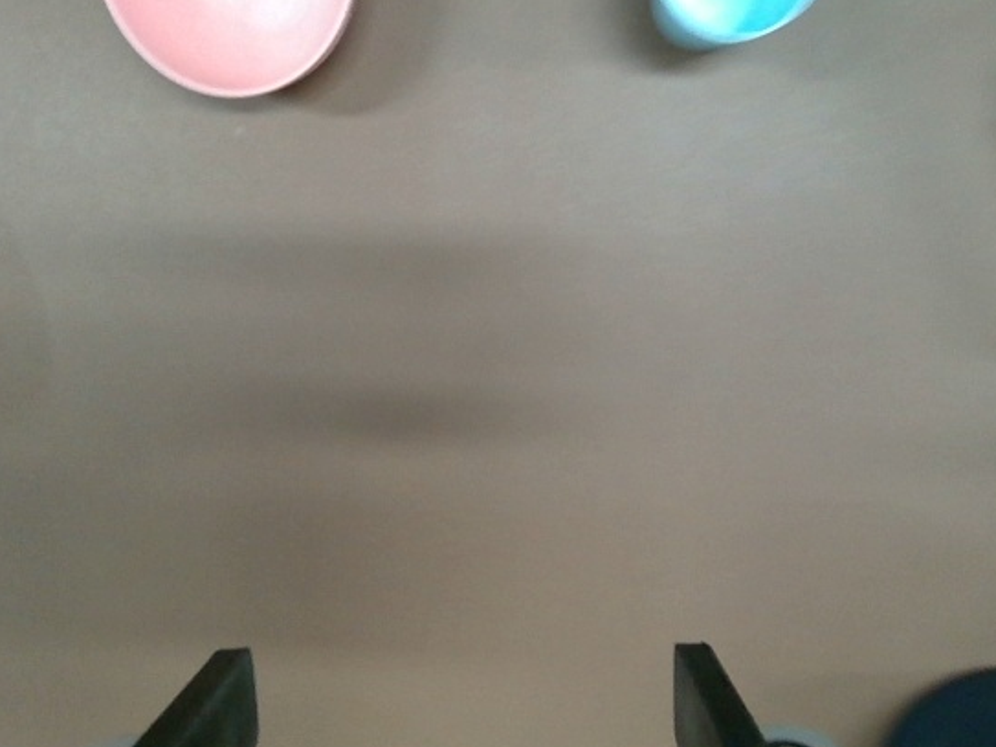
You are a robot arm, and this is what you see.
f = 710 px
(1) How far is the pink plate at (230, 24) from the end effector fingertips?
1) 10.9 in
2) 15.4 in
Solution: 2) 15.4 in
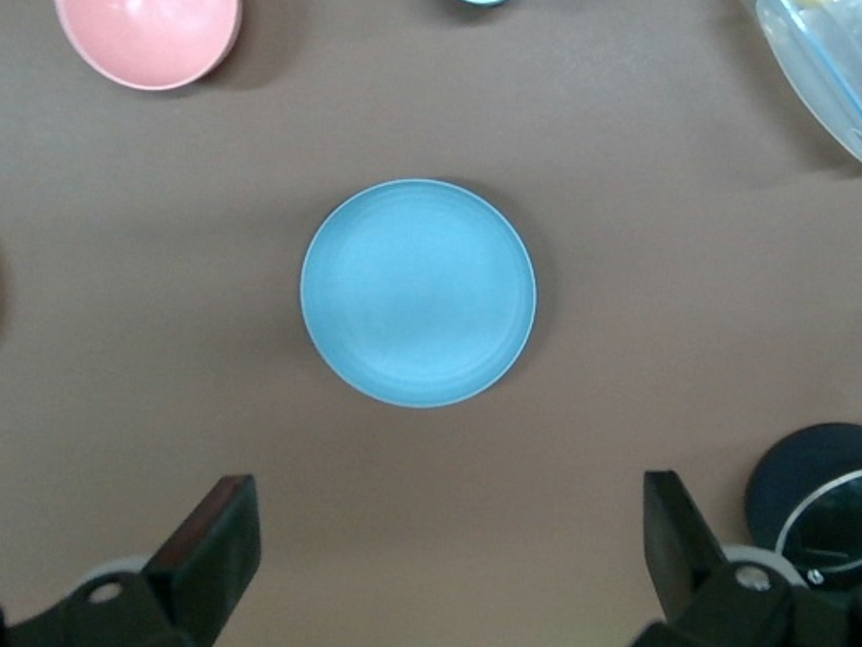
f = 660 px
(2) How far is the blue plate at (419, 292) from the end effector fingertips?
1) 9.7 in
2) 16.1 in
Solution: 2) 16.1 in
